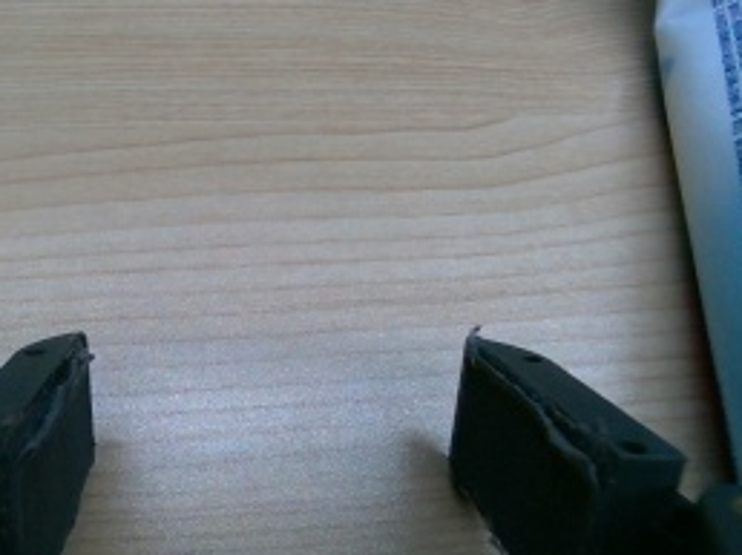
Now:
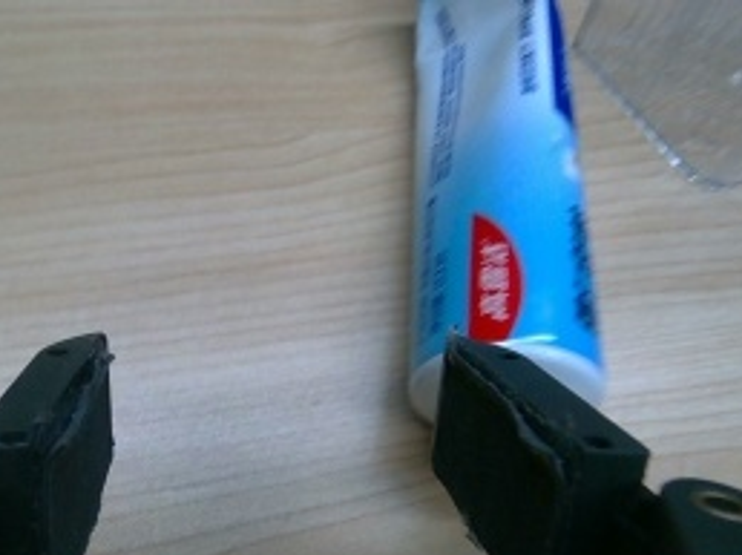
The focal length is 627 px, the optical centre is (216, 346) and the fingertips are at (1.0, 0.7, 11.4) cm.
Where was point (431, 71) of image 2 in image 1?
[694, 37]
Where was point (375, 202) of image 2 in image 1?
[613, 216]
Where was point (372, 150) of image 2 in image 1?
[598, 145]
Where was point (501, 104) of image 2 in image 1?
out of view
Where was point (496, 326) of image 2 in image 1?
out of view
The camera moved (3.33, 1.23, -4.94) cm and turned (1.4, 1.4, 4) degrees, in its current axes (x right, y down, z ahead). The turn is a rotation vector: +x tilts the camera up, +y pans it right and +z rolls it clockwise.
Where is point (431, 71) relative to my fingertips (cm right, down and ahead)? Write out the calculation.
Match in image 1: (694, 37)
Lens distortion: small
With the camera's turn undone = (694, 37) rotated by (-1.4, -1.4, -4) degrees = (643, 30)
Parallax in x = 643 - 431 = 212 px
Pixels from centre = 643 - 216 = 427 px
Depth = (focal length * move right - pixels from centre * move ahead) / parallax = (627 * 3.33 - 427 * (-4.94)) / 212 = (2087.91 - (-2109.38)) / 212 = 4197.29 / 212 = 19.8 cm
Right of the camera ~ 6.9 cm
Down from the camera ~ -8.8 cm
Offset = (right, down, depth) - fingertips = (6.9, -8.8, 19.8) - (1.0, 0.7, 11.4) = (5.9, -9.5, 8.4) cm
If I closed now, would that point be between the fingertips? no
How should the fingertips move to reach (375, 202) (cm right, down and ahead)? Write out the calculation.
Match in image 1: (613, 216)
Lens distortion: small
With the camera's turn undone = (613, 216) rotated by (-1.4, -1.4, -4) degrees = (581, 207)
Parallax in x = 581 - 375 = 206 px
Pixels from centre = 581 - 216 = 365 px
Depth = (focal length * move right - pixels from centre * move ahead) / parallax = (627 * 3.33 - 365 * (-4.94)) / 206 = (2087.91 - (-1803.1)) / 206 = 3891.01 / 206 = 18.9 cm
Right of the camera = (x - centre x) * depth / focal length = (375 - 216) * 18.9 / 627 = 4.8 cm
Down from the camera = (y - centre y) * depth / focal length = (202 - 346) * 18.9 / 627 = -4.3 cm
Offset = (right, down, depth) - fingertips = (4.8, -4.3, 18.9) - (1.0, 0.7, 11.4) = (3.8, -5.0, 7.5) cm
If I closed now, would that point be between the fingertips? no
